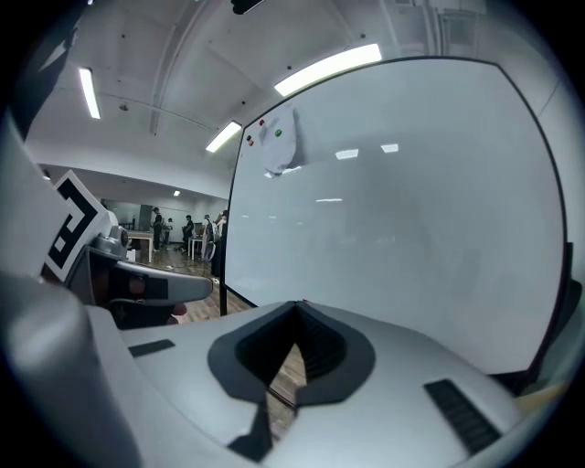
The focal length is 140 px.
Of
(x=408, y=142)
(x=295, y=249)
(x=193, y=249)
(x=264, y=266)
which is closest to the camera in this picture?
(x=408, y=142)

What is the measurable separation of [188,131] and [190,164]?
85.8 centimetres

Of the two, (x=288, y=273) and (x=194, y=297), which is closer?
(x=194, y=297)

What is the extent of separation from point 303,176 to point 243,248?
0.373m

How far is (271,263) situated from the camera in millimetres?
452

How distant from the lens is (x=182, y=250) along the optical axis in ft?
14.085

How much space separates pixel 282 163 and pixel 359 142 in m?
0.247

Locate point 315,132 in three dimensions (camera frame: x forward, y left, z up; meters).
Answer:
(0.373, -0.064, 0.320)

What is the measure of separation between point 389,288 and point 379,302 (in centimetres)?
3.7

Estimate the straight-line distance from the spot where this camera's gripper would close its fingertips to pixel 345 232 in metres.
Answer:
0.242

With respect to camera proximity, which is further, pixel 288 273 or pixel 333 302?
pixel 288 273

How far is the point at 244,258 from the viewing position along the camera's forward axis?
551 mm

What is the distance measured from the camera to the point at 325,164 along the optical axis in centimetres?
34.9

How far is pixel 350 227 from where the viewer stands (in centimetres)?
30.2

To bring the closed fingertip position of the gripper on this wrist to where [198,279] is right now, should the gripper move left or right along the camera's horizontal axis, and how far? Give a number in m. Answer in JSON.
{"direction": "left", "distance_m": 0.094}

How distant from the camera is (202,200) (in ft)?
14.447

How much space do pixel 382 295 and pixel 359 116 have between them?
1.479ft

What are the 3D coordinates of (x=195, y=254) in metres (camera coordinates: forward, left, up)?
(3.992, 3.331, -0.681)

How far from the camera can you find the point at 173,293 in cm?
9.5

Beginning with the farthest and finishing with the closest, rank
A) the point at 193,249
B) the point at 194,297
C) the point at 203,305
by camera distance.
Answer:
the point at 193,249 → the point at 203,305 → the point at 194,297

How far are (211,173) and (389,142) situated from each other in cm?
433.2

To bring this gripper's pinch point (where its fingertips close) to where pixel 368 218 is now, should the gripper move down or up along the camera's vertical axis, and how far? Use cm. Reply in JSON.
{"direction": "up", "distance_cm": 8.6}

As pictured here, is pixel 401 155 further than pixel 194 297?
Yes

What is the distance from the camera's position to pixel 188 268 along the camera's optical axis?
306.3 cm

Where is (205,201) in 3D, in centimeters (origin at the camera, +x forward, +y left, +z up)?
(442.9, 326.4, 118.2)

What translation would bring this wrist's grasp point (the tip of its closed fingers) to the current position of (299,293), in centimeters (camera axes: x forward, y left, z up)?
(26.8, -1.8, -11.7)

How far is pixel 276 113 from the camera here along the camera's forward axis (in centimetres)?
50.0
